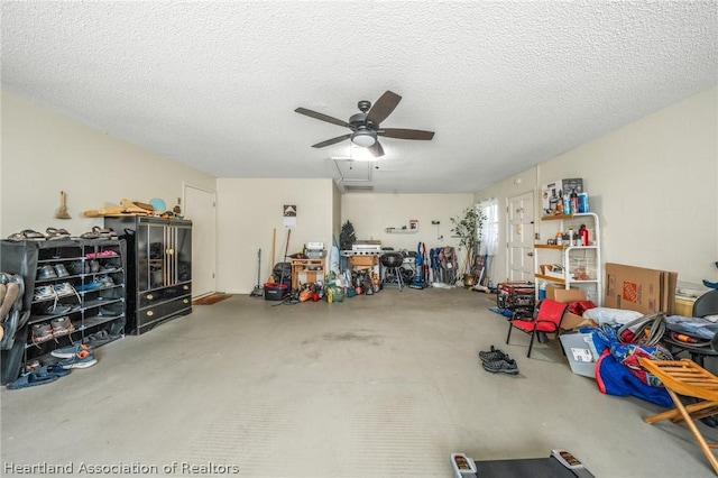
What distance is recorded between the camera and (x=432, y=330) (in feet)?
11.4

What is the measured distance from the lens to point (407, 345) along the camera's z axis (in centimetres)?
300

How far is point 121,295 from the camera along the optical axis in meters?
3.21

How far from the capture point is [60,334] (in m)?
2.51

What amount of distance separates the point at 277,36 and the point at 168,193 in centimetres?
388

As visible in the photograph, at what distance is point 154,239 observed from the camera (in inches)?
141

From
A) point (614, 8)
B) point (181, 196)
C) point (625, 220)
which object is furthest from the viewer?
point (181, 196)

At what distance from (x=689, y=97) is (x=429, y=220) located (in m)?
5.20

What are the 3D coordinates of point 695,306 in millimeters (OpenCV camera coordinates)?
(2822, 570, 2117)

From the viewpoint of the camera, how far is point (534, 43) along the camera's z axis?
1.69 meters

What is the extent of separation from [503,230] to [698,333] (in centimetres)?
415

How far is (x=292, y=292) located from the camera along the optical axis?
5258 millimetres

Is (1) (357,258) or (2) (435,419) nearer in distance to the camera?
(2) (435,419)

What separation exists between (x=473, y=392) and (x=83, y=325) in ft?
13.4

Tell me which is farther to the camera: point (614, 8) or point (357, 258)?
point (357, 258)

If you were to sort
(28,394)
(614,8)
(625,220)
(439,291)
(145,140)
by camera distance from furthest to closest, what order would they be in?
1. (439,291)
2. (145,140)
3. (625,220)
4. (28,394)
5. (614,8)

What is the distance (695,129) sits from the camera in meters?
2.32

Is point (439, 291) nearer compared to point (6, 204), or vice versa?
point (6, 204)

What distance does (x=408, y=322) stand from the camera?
12.5ft

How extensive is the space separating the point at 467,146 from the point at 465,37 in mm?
2228

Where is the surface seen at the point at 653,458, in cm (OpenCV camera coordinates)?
(171, 127, 146)

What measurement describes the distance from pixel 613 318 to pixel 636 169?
1.71m

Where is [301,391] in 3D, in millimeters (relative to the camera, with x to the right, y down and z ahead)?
(-481, 1265, 2098)
